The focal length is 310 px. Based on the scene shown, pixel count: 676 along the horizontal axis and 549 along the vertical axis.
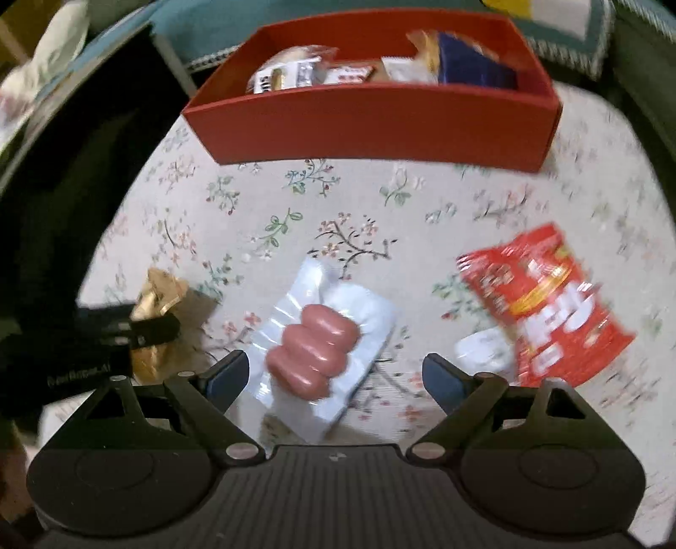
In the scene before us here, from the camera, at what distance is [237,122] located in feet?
0.71

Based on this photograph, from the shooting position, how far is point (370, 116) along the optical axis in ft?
0.63

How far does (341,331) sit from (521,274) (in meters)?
0.11

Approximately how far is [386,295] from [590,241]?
0.15 meters

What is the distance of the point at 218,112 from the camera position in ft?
0.68

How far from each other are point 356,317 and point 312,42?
320mm

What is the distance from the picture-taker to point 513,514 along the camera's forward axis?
3.4cm

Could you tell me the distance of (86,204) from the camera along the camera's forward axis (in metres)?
0.36

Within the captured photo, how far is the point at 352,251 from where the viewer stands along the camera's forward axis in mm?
205

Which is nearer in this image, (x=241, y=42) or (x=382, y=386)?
(x=382, y=386)

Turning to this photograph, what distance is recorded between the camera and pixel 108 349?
0.345ft

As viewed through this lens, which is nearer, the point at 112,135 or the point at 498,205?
the point at 498,205

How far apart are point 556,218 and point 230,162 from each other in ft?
0.91

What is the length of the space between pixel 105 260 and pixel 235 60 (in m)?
0.25

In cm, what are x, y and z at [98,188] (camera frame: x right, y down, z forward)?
(-37.7, -15.2, 37.5)

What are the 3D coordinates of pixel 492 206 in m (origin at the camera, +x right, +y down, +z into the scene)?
(0.108, -0.054, 0.196)

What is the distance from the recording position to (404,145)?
0.690 ft

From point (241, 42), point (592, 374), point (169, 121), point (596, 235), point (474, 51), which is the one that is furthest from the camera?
point (169, 121)

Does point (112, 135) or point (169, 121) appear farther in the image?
point (169, 121)

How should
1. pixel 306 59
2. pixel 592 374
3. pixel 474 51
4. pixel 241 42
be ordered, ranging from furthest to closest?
pixel 241 42 → pixel 306 59 → pixel 474 51 → pixel 592 374

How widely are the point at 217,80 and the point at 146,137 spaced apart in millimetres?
317

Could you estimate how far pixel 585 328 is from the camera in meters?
0.13

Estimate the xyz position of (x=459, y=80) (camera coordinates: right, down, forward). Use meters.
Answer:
(0.091, -0.154, 0.188)
